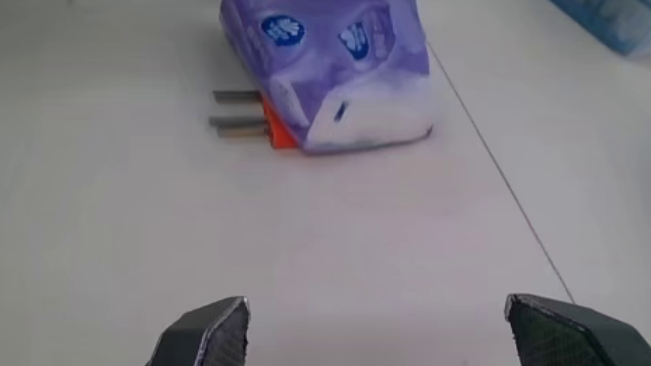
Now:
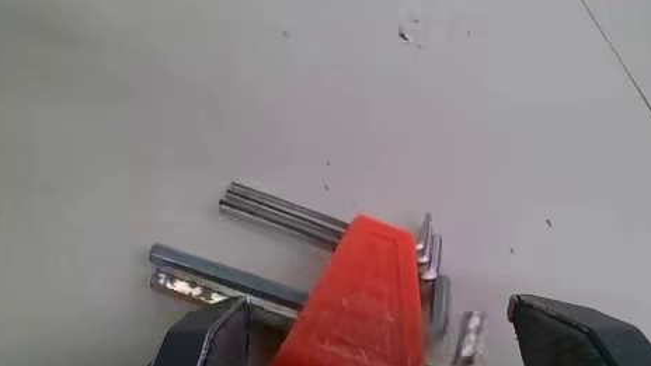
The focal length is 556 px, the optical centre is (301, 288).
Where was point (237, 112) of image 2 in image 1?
[198, 60]
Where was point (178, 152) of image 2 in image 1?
[177, 77]
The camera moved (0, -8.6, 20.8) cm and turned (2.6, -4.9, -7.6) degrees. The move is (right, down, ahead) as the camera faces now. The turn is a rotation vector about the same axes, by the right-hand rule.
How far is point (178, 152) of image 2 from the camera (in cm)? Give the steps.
Match in image 1: (177, 77)
Lens distortion: small
With the camera's turn undone = (177, 77) rotated by (-2.6, 4.9, 7.6) degrees = (254, 97)
Parallax in x = 254 - 178 = 76 px
Pixels from centre = 254 - 301 = -47 px
Depth = (focal length × move right - pixels from centre × move ahead) / parallax = (556 × 0 - (-47) × 20.8) / 76 = (0 - (-977.6)) / 76 = 977.6 / 76 = 12.9 cm
